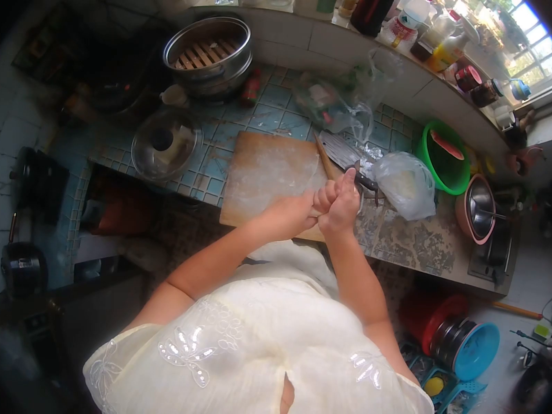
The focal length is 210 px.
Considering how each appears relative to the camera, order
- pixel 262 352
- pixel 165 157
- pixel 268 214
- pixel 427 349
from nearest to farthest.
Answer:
pixel 262 352 < pixel 268 214 < pixel 165 157 < pixel 427 349

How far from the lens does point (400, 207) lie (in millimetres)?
564

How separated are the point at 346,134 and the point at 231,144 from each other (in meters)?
0.391

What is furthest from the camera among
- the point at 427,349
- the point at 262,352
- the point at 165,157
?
the point at 427,349

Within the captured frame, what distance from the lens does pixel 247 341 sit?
176 mm

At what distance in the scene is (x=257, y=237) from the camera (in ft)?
1.062

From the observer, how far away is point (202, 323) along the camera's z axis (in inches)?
7.33

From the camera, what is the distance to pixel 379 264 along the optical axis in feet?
4.492

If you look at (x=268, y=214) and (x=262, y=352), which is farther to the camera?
(x=268, y=214)

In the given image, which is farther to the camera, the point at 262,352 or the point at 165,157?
the point at 165,157

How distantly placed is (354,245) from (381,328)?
16.3 cm

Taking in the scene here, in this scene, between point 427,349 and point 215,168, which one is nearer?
point 215,168

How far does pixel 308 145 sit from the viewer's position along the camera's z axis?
63.5 centimetres

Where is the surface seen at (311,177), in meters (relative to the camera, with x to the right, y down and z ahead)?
(0.105, -0.088, 0.628)

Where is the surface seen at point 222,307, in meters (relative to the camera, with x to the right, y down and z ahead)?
(-0.058, 0.110, 0.209)

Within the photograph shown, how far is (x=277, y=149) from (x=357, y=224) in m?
0.344

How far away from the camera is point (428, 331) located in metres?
0.927

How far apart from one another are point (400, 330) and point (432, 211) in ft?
4.215

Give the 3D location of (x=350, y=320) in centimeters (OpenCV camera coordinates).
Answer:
(9.2, 14.0, 22.5)

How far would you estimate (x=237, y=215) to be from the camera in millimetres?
614

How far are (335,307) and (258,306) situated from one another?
3.89 inches

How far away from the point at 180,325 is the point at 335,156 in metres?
0.601

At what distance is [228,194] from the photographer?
618 millimetres
